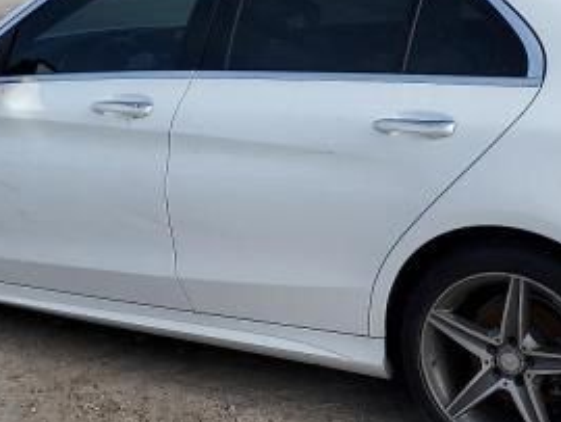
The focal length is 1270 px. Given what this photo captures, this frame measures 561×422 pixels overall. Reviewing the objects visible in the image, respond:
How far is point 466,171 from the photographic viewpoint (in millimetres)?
3705

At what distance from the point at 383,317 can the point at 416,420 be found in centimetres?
54

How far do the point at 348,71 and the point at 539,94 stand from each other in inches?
27.5

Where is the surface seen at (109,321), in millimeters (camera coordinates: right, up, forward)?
(-638, -414, 4814)

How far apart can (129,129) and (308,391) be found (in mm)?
1151

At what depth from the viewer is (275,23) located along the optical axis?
4.34 metres

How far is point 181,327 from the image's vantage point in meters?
4.58

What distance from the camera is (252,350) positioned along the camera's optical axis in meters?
4.43

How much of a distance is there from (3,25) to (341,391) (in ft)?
6.37

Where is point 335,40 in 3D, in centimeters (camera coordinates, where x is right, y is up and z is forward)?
(18, 55, 417)

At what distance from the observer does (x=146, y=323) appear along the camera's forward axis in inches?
184

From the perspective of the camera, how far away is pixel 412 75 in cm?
393

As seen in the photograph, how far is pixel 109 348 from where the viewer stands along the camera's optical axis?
5.29m

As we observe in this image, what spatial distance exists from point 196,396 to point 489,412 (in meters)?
1.21

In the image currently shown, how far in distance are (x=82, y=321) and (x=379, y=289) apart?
1701 mm

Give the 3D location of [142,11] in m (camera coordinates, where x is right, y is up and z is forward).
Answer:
(-0.51, 0.73, 4.79)

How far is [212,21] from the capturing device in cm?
448

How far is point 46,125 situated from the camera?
481cm
